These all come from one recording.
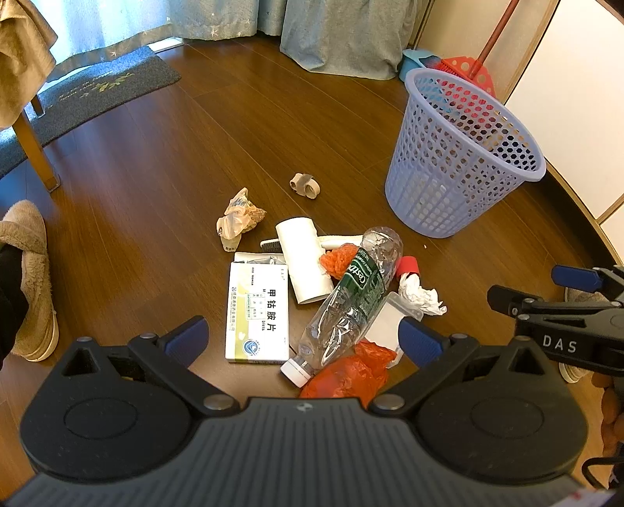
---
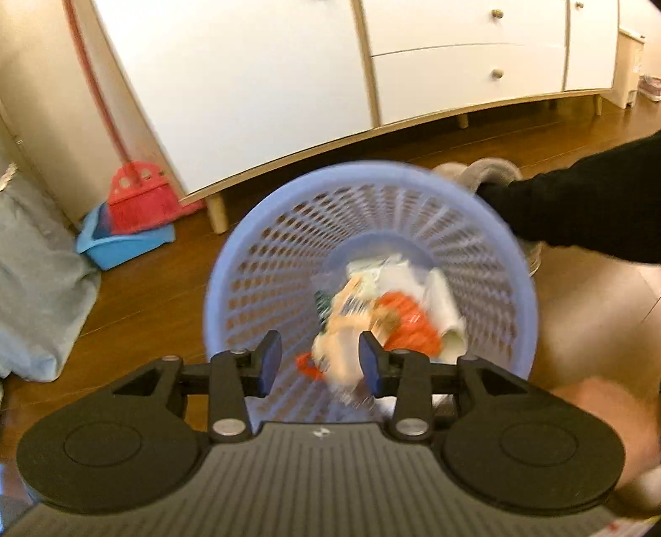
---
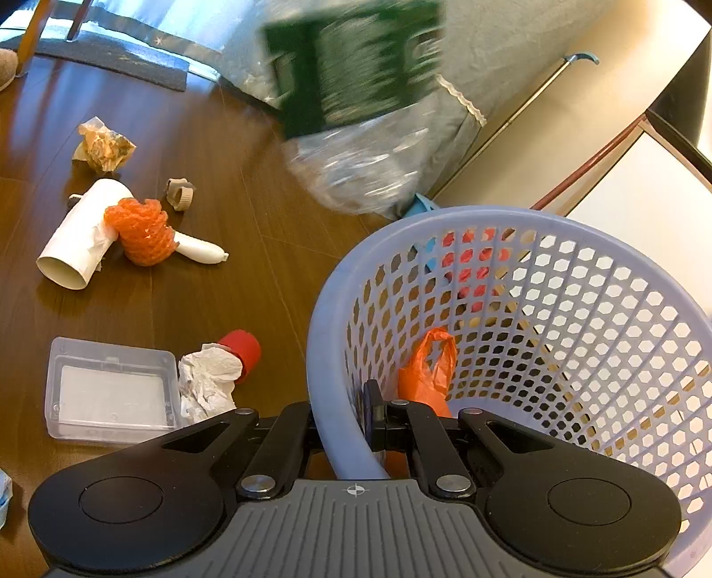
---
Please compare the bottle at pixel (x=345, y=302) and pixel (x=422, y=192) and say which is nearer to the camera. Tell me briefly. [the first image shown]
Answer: The bottle at pixel (x=345, y=302).
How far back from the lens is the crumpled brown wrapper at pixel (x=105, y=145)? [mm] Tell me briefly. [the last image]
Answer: Close to 242 mm.
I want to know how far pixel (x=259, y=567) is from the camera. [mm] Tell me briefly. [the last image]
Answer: I'd say 39 mm.
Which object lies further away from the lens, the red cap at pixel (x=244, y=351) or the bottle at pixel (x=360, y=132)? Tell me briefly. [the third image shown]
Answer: Looks like the bottle.
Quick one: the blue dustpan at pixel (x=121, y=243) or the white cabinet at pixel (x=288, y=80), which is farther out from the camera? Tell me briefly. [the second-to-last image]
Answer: It's the blue dustpan.
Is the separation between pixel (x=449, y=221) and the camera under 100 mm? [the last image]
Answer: no
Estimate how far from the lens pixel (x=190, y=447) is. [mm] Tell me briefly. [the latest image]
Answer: Close to 71 mm.
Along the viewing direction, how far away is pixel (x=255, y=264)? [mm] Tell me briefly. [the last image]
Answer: Around 352 mm.
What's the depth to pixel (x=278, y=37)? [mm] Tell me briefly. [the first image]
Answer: Estimated at 766 mm.
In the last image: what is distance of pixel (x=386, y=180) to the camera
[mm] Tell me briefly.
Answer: Somewhere near 749 mm.
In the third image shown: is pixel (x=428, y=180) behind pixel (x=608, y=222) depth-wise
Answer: yes
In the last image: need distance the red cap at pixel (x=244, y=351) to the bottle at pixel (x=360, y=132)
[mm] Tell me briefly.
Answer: Around 652 mm.
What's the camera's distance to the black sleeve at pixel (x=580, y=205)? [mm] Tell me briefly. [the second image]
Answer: 254 mm, roughly.
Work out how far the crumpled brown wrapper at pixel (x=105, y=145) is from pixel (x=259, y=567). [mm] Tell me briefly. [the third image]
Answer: That's roughly 376 mm.
